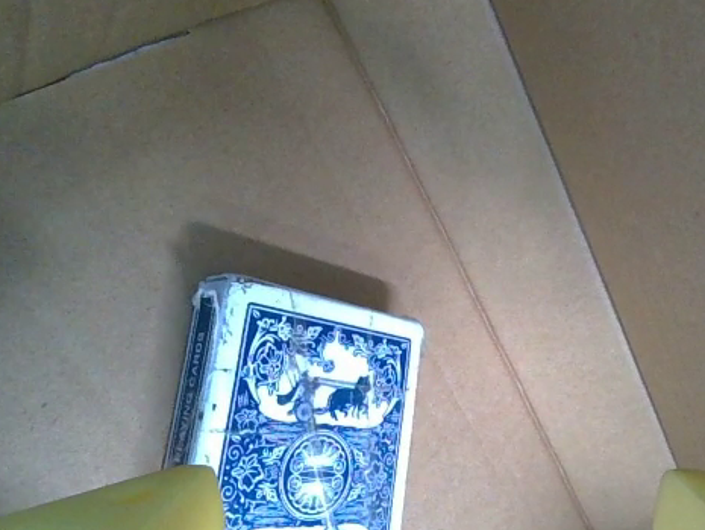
Q: How far does the blue-and-white patterned card pack near (299,465) sit from the gripper fingertips? No need to be exact. Use a full sentence.
A: The blue-and-white patterned card pack near (299,465) lies roughly 66 mm from the fingertips.
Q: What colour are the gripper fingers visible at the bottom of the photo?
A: Yellow
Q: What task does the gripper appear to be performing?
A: The gripper appears to be positioned to pick up a pack of playing cards.
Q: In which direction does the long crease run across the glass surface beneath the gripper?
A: The surface appears to be cardboard rather than glass, and its long crease runs diagonally from the upper middle to the lower right.
